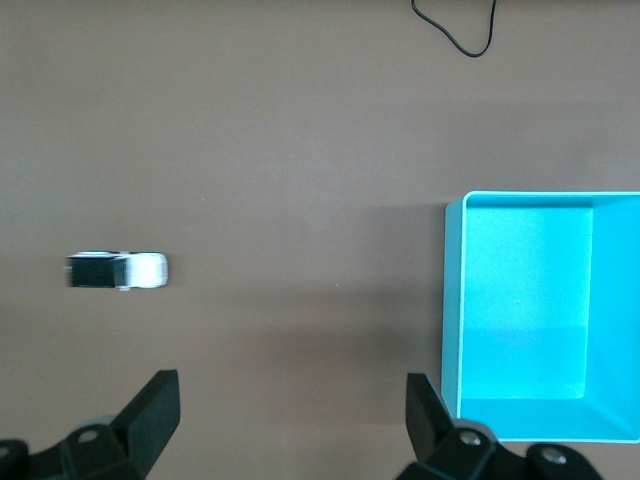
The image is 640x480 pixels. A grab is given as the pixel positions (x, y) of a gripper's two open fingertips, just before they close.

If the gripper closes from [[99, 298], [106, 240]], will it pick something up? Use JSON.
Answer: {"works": true}

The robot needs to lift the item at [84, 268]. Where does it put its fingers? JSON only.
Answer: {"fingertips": [[115, 291], [116, 247]]}

